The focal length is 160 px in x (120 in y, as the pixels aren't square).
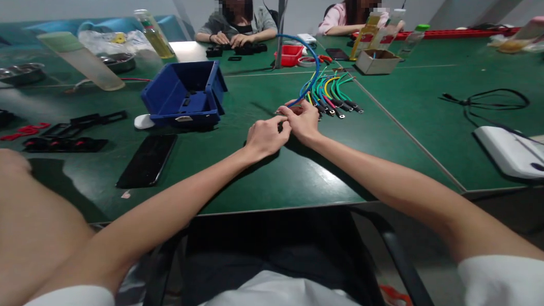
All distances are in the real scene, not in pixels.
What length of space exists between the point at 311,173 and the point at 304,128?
116mm

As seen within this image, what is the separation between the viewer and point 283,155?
344 mm

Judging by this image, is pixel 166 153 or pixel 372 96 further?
pixel 372 96

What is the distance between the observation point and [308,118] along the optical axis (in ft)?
1.059

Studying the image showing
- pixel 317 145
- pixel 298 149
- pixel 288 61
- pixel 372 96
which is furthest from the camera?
pixel 288 61

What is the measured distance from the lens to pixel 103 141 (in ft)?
1.350

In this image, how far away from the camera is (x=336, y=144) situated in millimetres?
293

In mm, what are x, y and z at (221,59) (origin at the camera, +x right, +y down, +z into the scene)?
(-242, -599, 699)

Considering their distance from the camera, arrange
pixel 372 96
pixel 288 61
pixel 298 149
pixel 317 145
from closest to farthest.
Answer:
pixel 317 145 → pixel 298 149 → pixel 372 96 → pixel 288 61

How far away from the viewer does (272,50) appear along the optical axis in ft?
2.371

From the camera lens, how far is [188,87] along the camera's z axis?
49.4cm

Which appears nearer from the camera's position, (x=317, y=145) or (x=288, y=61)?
(x=317, y=145)

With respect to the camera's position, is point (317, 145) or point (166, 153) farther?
point (166, 153)

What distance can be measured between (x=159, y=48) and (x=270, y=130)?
91.0 centimetres

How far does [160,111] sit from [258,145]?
0.286 metres

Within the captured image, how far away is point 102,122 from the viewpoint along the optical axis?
450 mm

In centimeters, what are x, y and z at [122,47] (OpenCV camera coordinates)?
(-71.4, -66.3, 68.6)

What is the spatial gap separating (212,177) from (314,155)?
20.3 cm

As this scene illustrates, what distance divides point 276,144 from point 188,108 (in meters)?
0.351

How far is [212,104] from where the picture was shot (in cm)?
35.7

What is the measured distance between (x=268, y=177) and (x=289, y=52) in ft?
2.522

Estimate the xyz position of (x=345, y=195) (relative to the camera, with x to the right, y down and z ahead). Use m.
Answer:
(0.127, 0.095, 0.293)

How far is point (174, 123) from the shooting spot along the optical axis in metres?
0.423
